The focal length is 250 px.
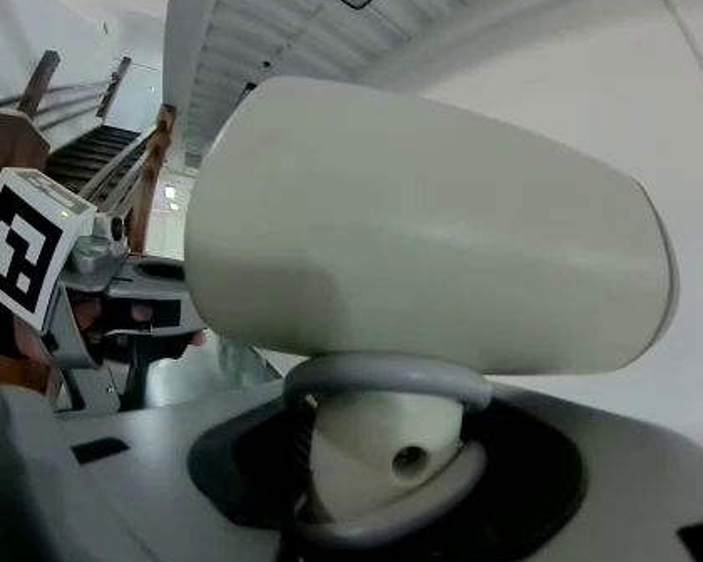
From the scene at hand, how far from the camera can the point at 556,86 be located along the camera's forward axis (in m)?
0.601

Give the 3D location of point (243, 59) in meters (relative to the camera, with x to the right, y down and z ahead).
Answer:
(-1.006, -1.882, 1.685)

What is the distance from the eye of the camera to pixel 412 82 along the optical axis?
1.243 meters

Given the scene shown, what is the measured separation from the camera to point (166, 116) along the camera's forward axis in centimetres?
222.7

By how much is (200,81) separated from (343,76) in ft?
4.869

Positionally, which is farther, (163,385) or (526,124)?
(163,385)

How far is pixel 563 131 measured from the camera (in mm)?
605

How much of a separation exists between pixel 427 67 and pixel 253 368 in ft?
10.497

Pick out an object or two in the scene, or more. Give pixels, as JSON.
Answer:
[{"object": "hair dryer", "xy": [422, 235]}]

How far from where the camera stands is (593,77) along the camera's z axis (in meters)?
0.482

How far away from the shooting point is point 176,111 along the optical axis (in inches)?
94.38

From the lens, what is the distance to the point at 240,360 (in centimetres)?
295.8

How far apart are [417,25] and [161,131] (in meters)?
2.766

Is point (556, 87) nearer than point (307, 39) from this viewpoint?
Yes

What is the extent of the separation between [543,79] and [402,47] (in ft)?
3.943

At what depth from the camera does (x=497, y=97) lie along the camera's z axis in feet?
2.648

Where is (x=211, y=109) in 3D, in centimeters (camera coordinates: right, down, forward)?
(-174.0, -199.5, 250.6)

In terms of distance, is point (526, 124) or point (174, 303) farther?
point (526, 124)
